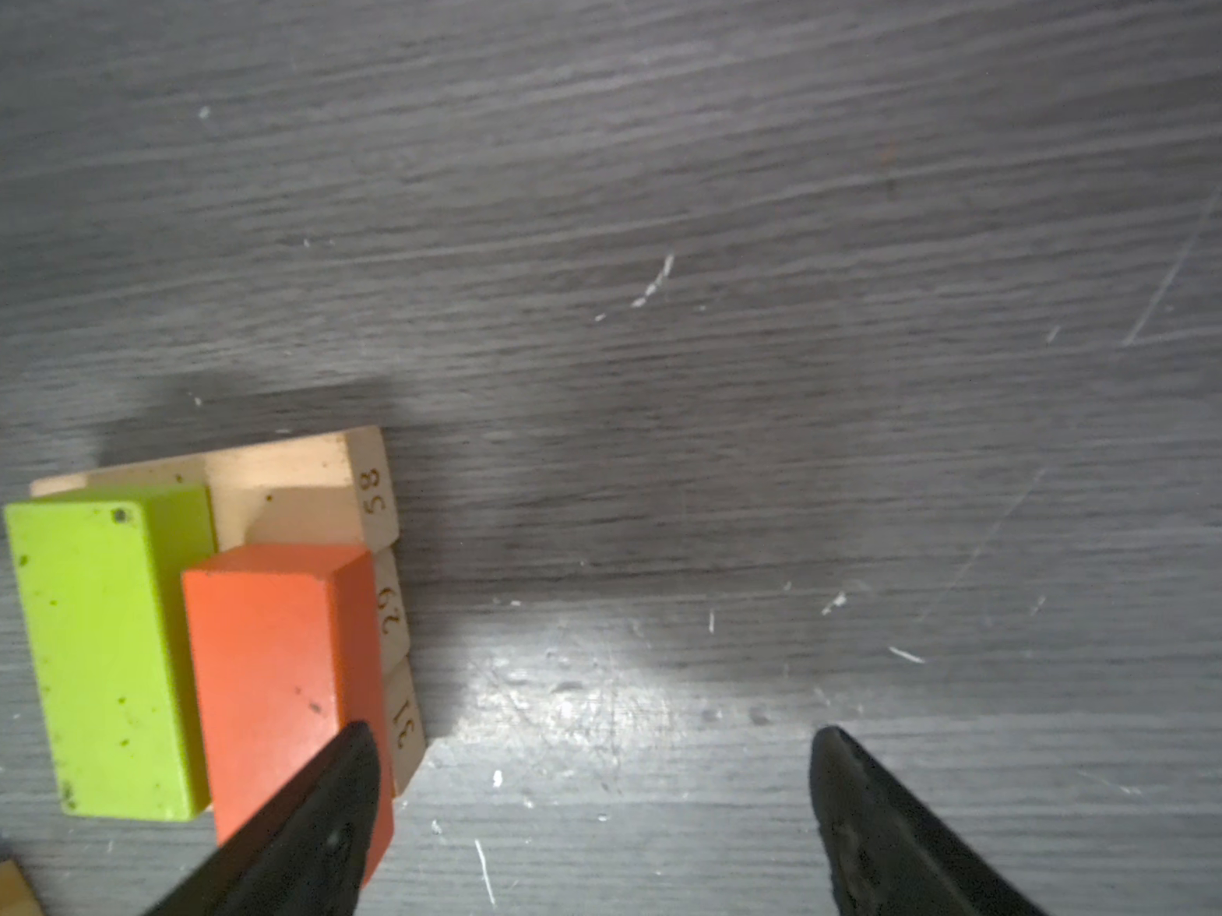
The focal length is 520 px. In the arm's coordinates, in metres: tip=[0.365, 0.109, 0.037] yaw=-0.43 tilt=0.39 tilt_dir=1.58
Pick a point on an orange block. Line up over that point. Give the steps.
Orange block: pixel (265, 661)
Going straight down, the gripper lands at: (611, 680)
Offset right in the image ≈ -0.056 m
Offset up in the image ≈ 0.016 m
Image right, in the arm's axes = (cos(yaw), sin(yaw)) = (cos(-0.43), sin(-0.43)) = (0.909, -0.417)
Image up, in the arm's axes = (-sin(yaw), cos(yaw)) = (0.417, 0.909)
Move = offset right × image right + offset up × image up = -0.056 × (0.909, -0.417) + 0.016 × (0.417, 0.909) = (-0.044, 0.038) m
New position = tip + move = (0.365, 0.109) + (-0.044, 0.038) = (0.321, 0.147) m
Length of the move = √((-0.044)² + 0.038²) = 0.058 m
Lined up to begin with (within 0.02 m)? 0.058 ≥ 0.02, so no
